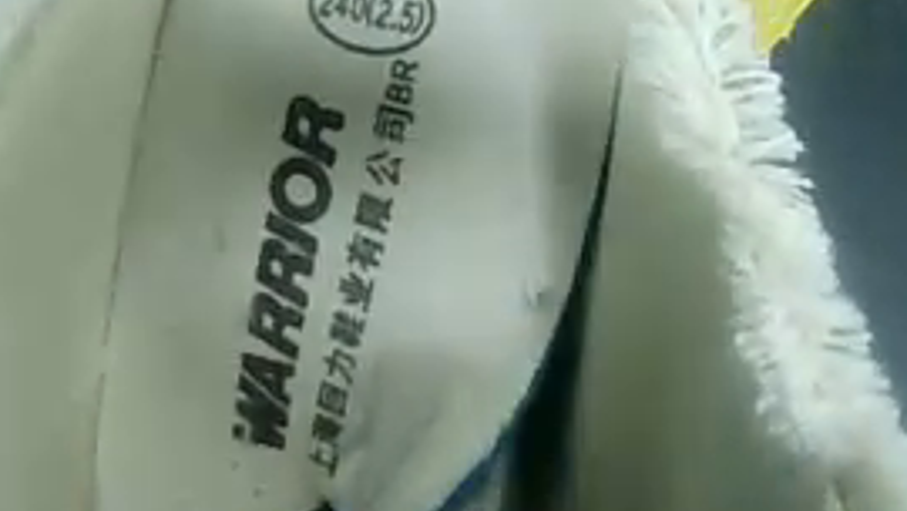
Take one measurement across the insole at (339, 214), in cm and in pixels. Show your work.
True span: about 6.0 cm
Edges: (132, 178), (578, 257)
Apparent span = sqrt((578 - 132)^2 + (257 - 178)^2) = 453 px
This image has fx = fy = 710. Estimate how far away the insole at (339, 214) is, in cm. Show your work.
Depth = focal length * true span / apparent span = 710 * 6.0 / 453 = 9.4 cm
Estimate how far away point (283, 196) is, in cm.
9.2
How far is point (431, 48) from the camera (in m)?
0.086
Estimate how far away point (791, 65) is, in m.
0.094
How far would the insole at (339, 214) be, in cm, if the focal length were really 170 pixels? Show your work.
Depth = focal length * true span / apparent span = 170 * 6.0 / 453 = 2.3 cm
